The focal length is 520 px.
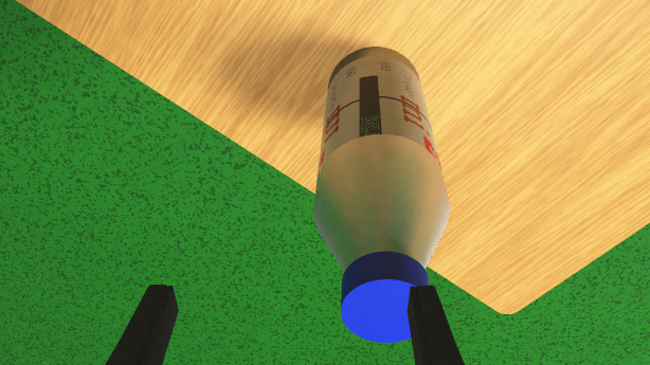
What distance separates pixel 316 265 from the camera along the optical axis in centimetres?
39.8

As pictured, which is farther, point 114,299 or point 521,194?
point 114,299

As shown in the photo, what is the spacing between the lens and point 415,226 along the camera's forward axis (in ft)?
0.608

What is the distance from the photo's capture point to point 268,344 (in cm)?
45.4

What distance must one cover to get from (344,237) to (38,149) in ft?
0.859

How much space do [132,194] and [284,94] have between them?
137mm

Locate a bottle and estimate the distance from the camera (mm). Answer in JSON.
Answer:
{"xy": [379, 189], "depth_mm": 190}

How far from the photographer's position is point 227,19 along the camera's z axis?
11.56 inches

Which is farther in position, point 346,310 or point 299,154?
point 299,154

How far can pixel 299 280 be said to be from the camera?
1.341 feet

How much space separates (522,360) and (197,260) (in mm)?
287

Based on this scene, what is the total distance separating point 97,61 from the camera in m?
0.315

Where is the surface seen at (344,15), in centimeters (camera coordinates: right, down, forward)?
(1.1, -9.2, 28.9)

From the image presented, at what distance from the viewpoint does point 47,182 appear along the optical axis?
0.368 meters

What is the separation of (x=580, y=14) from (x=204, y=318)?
13.88 inches

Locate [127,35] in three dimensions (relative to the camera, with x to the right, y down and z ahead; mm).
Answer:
(-114, -85, 302)

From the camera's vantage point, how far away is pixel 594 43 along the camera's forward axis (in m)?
0.290
